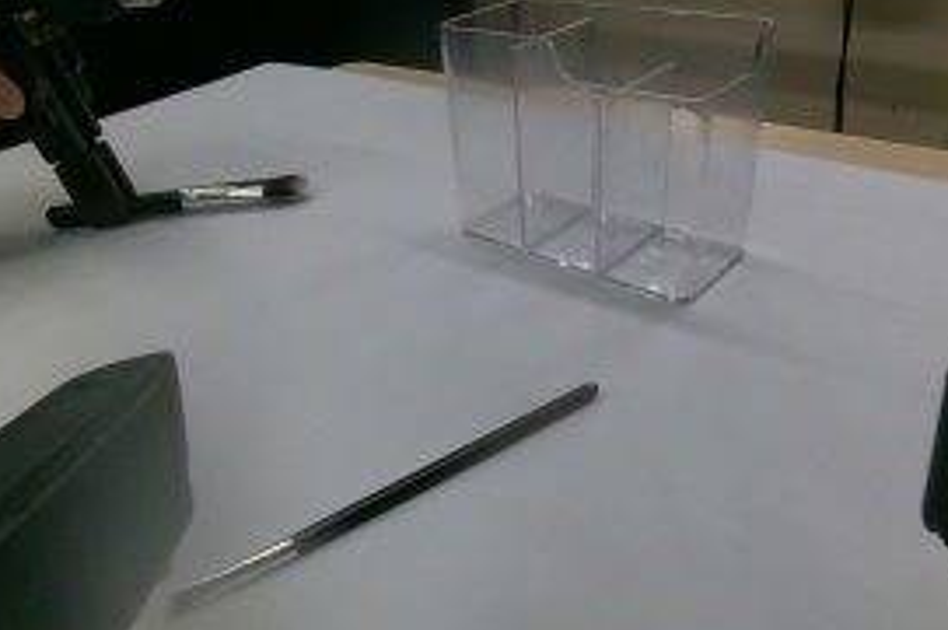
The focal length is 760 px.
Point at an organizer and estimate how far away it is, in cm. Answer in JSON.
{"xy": [606, 92], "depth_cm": 28.5}
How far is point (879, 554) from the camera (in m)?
0.203
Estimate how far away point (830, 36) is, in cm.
137.7
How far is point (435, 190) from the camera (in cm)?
43.0
